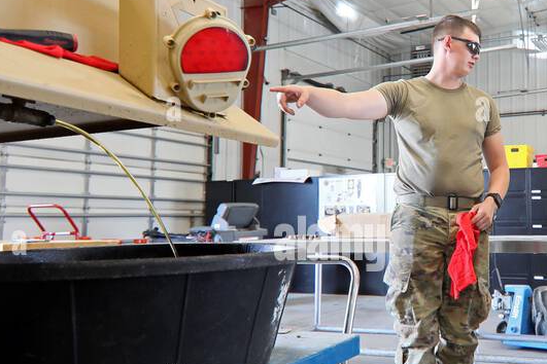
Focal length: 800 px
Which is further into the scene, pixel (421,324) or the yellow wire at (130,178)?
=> Pixel (421,324) is further.
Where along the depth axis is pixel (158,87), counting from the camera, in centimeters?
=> 134.6 cm.
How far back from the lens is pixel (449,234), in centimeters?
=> Around 314.4 cm.
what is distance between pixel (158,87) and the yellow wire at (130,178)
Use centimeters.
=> Just about 22.1 cm.
